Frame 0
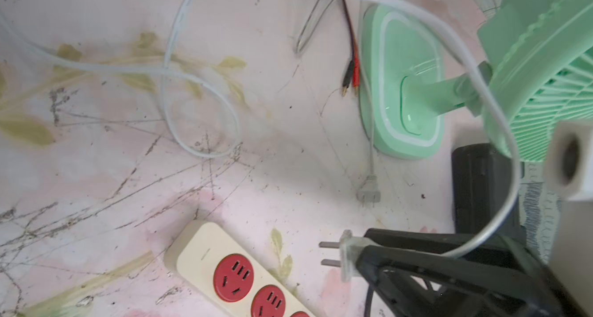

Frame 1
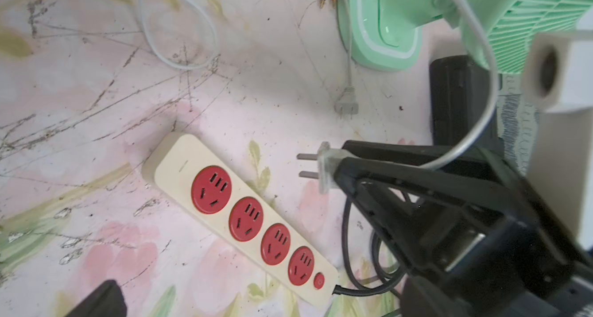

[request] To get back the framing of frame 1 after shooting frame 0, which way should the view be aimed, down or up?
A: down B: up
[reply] A
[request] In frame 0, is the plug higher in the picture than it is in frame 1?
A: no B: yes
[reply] A
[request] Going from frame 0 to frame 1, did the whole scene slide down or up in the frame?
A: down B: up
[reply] B
